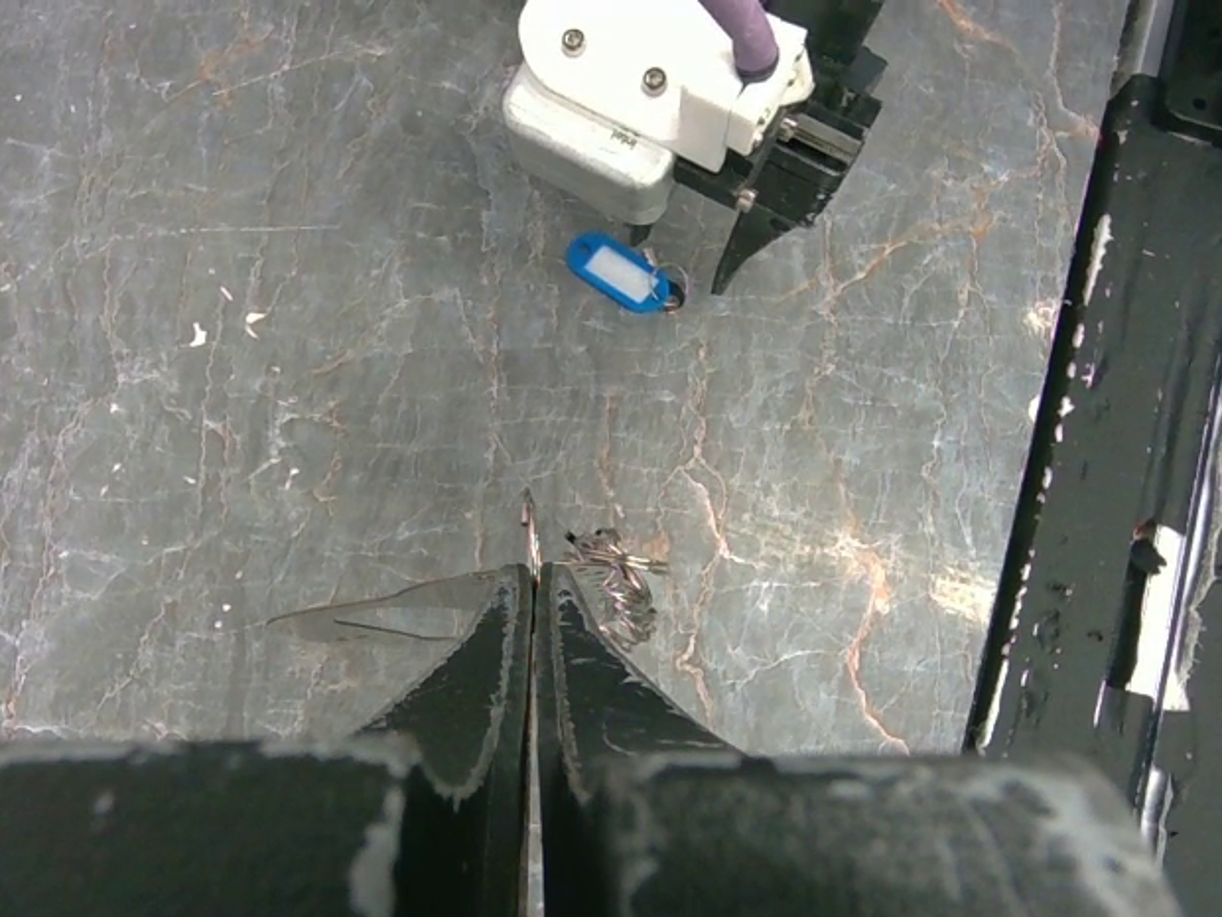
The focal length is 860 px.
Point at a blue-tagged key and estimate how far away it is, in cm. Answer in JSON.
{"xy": [604, 261], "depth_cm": 35.7}
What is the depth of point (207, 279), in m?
0.37
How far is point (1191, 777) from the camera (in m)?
0.32
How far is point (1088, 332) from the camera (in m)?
0.36
